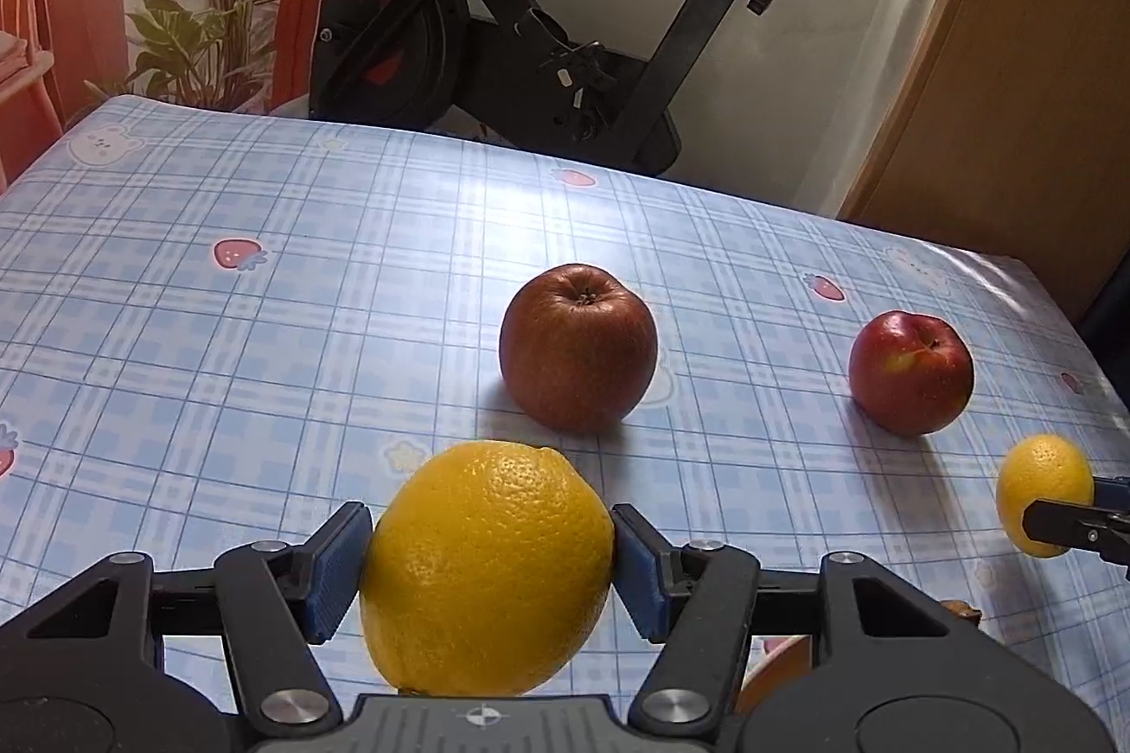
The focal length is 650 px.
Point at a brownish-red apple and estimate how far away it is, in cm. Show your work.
Location: (578, 360)
Edges: (512, 299), (639, 401)
Size in pixels = √((639 - 512)² + (401 - 299)²) = 163 px
Actual size ≈ 6.5 cm
Depth = focal length × actual size / size in pixels = 650 × 6.5 / 163 = 25.9 cm
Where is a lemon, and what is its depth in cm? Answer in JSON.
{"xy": [488, 569], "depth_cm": 10.5}
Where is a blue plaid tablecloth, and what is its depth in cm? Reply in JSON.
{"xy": [170, 331], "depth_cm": 27.9}
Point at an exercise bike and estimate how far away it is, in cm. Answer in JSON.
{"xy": [499, 37], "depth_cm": 101.0}
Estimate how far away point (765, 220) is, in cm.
44.8
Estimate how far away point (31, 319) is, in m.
0.269
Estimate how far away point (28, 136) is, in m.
0.603
